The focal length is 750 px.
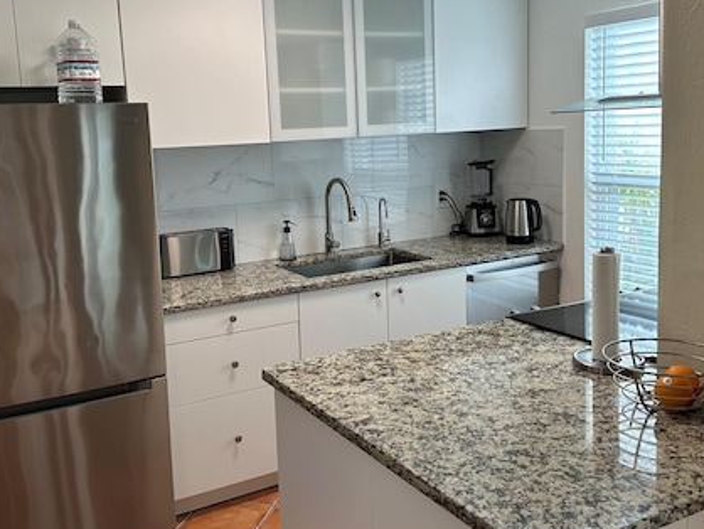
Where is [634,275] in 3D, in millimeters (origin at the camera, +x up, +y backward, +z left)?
(-46, -3307, -1240)

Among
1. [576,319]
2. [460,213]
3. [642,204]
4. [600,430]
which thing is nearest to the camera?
[600,430]

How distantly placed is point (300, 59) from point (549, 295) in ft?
5.54

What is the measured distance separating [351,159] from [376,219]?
346mm

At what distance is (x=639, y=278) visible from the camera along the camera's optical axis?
3.28 m

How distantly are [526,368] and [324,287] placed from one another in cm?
134

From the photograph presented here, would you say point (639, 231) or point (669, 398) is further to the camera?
point (639, 231)

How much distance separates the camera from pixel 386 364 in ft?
6.18

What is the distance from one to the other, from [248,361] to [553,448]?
5.75ft

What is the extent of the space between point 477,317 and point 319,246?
0.84 meters

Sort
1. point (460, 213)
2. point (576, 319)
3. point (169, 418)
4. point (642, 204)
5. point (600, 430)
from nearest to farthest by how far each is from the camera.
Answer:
point (600, 430), point (576, 319), point (169, 418), point (642, 204), point (460, 213)

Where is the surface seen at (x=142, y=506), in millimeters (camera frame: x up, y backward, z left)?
(-863, -2713, 752)

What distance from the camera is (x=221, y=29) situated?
115 inches

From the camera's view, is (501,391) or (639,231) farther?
(639,231)

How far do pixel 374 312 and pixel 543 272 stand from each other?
0.98m

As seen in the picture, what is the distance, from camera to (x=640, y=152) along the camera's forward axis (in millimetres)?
3238

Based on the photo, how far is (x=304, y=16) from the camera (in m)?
3.12

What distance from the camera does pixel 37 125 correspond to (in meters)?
2.29

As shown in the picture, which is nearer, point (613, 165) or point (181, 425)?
point (181, 425)

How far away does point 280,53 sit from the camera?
3081mm

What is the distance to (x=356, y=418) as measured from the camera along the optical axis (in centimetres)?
155

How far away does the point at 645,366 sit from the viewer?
1.74 m

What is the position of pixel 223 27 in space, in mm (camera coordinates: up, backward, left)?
(944, -2924, 514)
